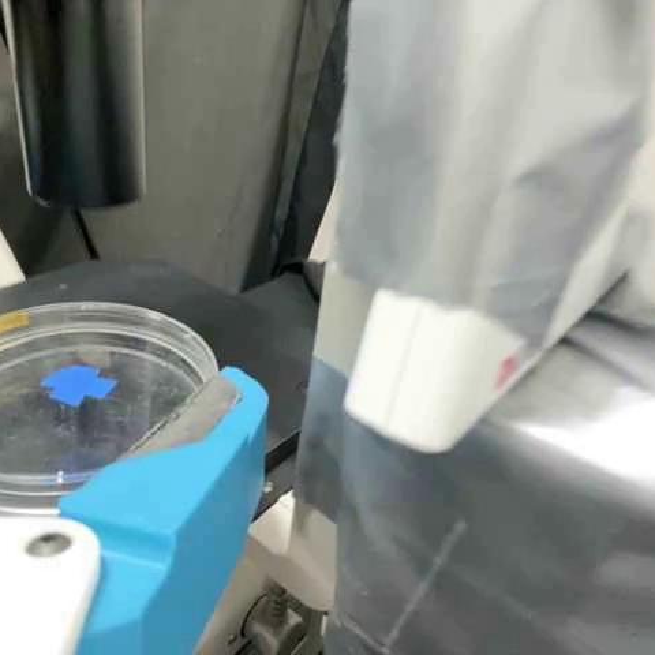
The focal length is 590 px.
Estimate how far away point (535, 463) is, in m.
0.107
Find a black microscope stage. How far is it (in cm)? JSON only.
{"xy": [208, 289], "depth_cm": 34.1}
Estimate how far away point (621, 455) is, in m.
0.100
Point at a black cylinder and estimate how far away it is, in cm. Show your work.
Location: (81, 109)
Opposite edges: (17, 105), (143, 103)
Apparent size = √((143 − 17)² + (105 − 103)²) = 126 px
Physical size ≈ 4.4 cm
Distance = focal length × physical size ÷ apparent size = 590 × 4.4 ÷ 126 = 20.6 cm
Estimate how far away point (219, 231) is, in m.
1.130
